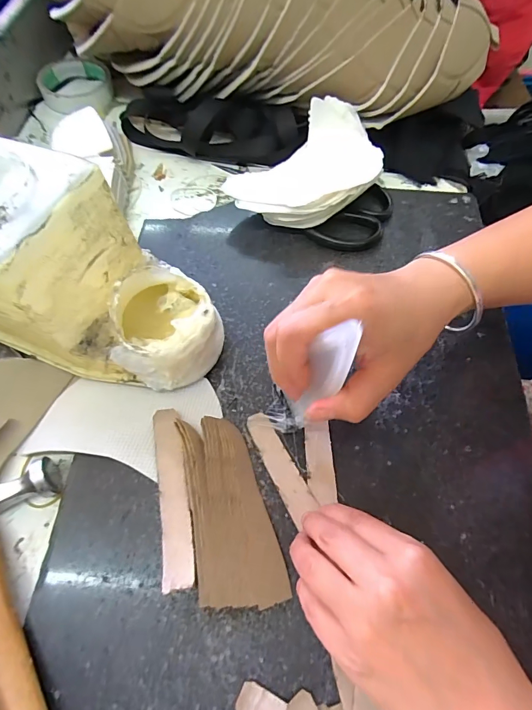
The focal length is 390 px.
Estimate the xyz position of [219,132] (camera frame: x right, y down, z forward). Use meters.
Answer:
(-0.056, -0.273, 0.480)

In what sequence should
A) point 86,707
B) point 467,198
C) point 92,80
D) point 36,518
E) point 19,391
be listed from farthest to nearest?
point 92,80
point 467,198
point 19,391
point 36,518
point 86,707

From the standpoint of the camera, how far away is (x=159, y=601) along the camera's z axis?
244 millimetres

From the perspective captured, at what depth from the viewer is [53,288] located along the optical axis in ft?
0.812

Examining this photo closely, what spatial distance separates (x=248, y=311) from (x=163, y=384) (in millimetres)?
100

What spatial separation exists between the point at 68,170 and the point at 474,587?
370mm

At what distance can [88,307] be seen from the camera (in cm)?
27.9

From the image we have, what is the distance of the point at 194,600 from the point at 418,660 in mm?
134

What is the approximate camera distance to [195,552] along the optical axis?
0.246m

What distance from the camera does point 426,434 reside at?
299 mm

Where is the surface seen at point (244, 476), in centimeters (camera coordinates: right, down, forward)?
(-1.5, 8.4, 27.0)

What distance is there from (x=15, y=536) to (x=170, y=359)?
0.164 meters

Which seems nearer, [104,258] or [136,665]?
[136,665]

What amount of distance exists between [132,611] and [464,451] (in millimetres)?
252

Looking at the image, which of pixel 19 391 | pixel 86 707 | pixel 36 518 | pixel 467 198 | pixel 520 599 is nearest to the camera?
pixel 86 707

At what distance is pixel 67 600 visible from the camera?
24.3cm

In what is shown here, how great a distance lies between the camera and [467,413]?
0.307 meters

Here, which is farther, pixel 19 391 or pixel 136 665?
pixel 19 391

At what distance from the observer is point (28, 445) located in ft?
0.964

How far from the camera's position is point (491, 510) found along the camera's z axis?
275 millimetres

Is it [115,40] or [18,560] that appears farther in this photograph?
[115,40]

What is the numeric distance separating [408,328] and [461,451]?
0.136 meters

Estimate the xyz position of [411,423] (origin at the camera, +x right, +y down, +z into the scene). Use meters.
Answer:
(0.113, 0.053, 0.303)
